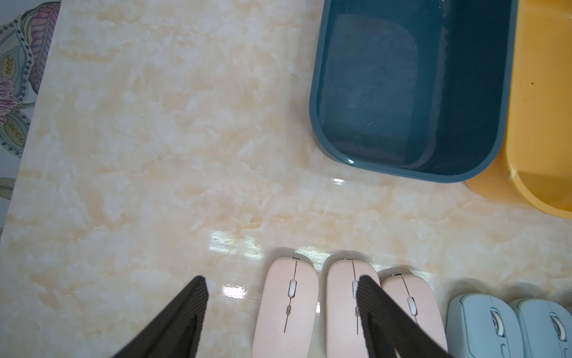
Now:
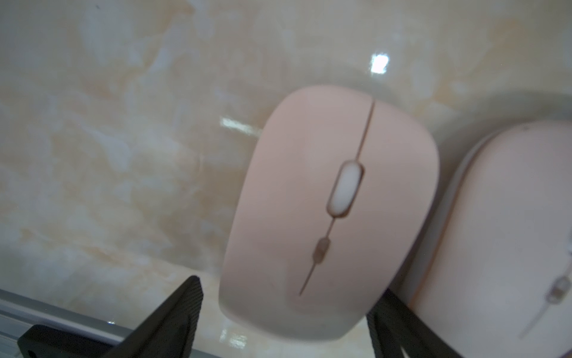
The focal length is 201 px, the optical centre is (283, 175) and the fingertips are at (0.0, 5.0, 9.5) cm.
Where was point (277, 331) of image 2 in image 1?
[275, 356]
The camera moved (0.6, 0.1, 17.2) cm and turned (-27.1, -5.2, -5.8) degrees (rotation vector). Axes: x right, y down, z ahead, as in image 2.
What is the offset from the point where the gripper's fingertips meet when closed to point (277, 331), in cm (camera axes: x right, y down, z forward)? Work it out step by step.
Same point in image 1: (275, 356)
Lens distortion: small, but non-square pixels can throw off triangulation
Depth by eye ≈ 7.7 cm
Right of the camera ≈ -0.2 cm
Down from the camera ≈ 5.6 cm
Offset = (right, down, depth) − fingertips = (-0.2, 5.6, 7.7) − (0.0, 5.0, 9.5) = (-0.2, 0.6, -1.8) cm
Between the fingers? yes
